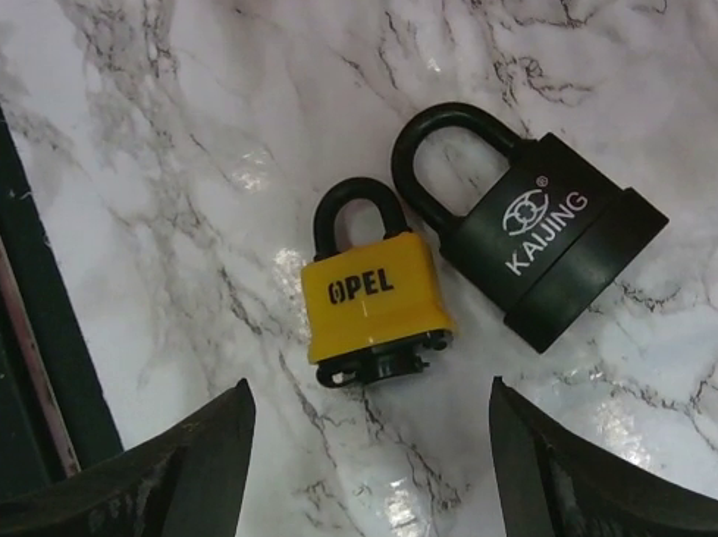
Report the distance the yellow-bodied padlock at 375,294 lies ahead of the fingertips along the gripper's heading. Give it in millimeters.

46 mm

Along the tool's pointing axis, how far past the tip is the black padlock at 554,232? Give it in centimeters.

5.4 cm

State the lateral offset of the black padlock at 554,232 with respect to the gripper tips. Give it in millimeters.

right by 56 mm

